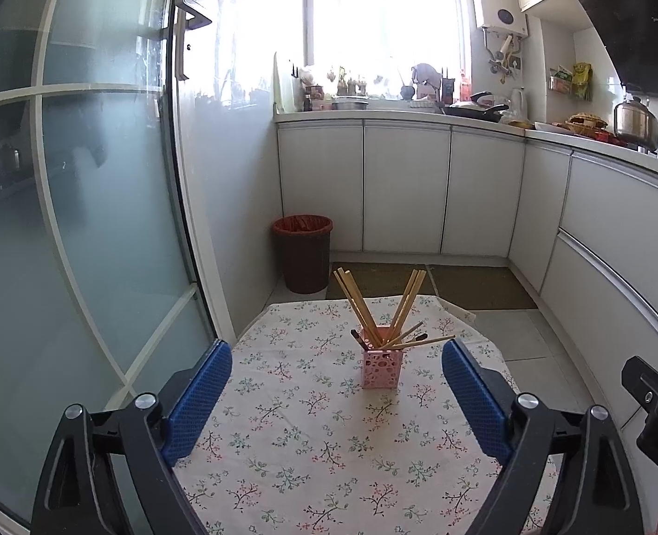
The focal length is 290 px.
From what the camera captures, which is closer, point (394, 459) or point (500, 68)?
point (394, 459)

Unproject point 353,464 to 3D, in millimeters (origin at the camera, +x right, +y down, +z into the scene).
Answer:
(35, 308, 371)

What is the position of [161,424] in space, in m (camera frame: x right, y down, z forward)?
(-0.049, 0.046, 0.064)

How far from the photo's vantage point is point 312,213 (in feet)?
4.609

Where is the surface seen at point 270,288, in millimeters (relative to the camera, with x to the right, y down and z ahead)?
(-267, 96, 1286)

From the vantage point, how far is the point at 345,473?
14.02 inches

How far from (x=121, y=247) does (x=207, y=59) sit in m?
0.606

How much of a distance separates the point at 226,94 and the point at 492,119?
122.3cm

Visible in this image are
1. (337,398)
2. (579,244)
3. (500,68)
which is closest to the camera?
(337,398)

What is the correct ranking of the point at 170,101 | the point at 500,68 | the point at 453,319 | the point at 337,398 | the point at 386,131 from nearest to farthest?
the point at 170,101, the point at 337,398, the point at 453,319, the point at 386,131, the point at 500,68

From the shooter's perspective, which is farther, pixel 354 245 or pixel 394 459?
pixel 354 245

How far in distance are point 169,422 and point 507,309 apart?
1.344 meters

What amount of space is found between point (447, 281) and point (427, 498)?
1149mm

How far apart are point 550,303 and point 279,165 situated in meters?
1.380

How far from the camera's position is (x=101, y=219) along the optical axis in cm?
27.8

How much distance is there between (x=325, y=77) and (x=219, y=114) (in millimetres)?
1175

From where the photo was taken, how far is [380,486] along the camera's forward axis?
0.331 metres

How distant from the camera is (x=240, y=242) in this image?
962mm

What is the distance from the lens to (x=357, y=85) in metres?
1.574

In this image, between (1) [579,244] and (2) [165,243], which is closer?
(2) [165,243]

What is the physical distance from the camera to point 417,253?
143.7 cm

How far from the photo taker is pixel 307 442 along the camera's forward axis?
41.0 cm

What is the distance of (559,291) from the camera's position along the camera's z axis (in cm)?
86.2
